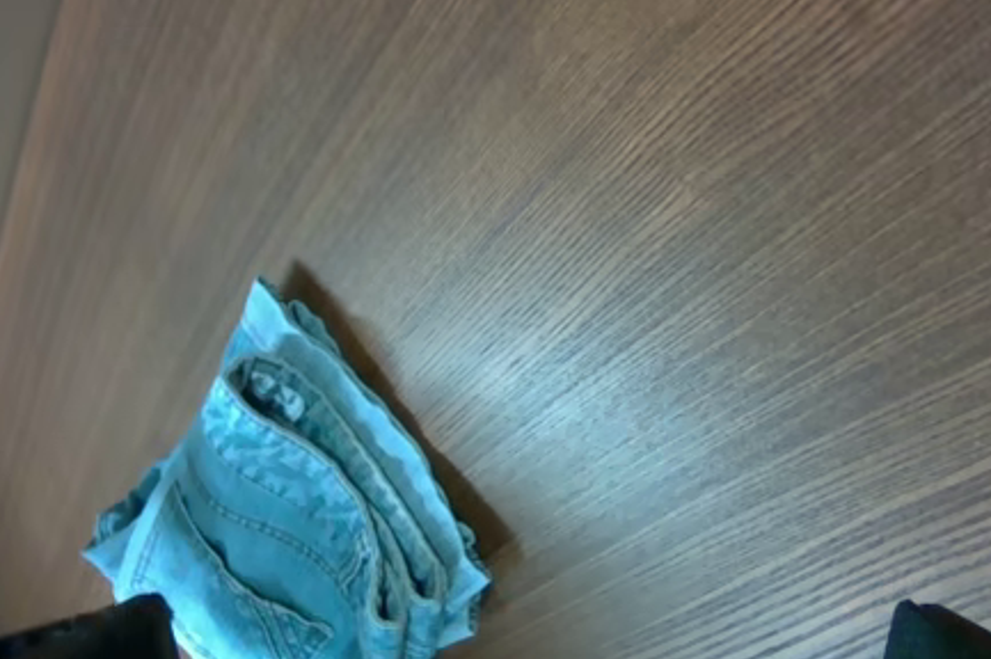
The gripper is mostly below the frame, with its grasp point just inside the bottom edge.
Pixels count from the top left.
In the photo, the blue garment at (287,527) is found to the left of the gripper.
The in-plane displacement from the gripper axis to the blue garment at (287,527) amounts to 13.3 cm to the left and 16.0 cm down.
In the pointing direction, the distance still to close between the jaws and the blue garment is 23.5 cm.
